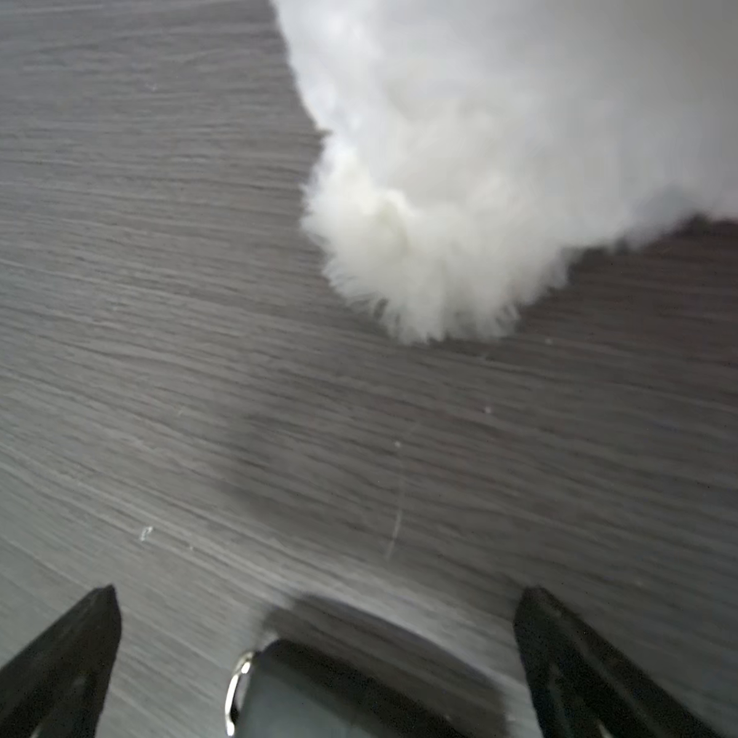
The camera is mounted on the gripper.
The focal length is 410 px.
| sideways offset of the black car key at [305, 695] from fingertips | 0.7 cm to the left. |
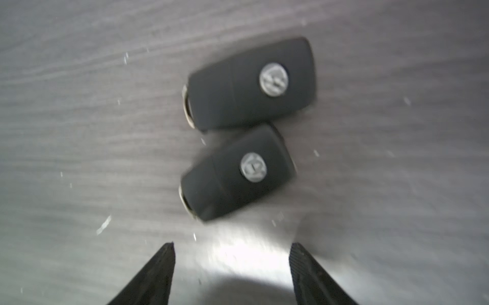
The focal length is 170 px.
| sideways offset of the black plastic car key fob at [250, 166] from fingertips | 0.6 cm to the right. |
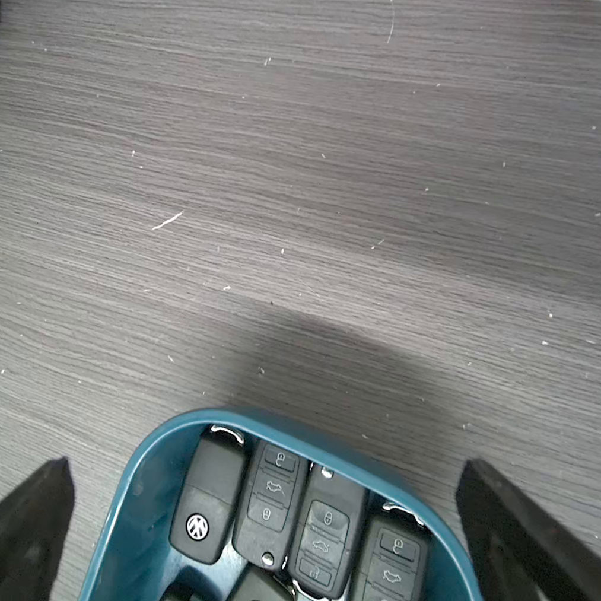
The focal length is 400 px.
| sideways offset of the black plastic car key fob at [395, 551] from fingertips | 5.7 cm to the right. |
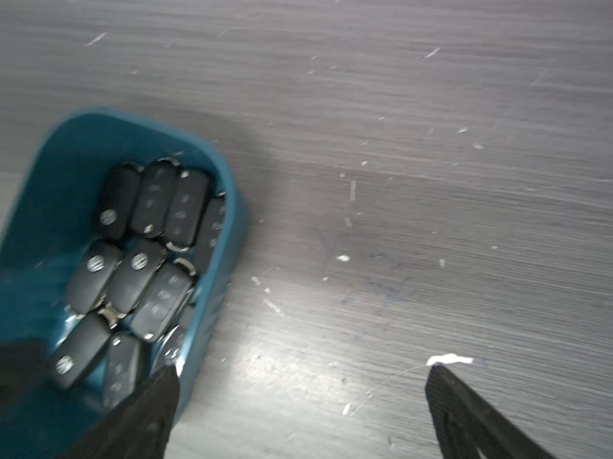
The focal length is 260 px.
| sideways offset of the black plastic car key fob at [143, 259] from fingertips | 14.5 cm to the left. |
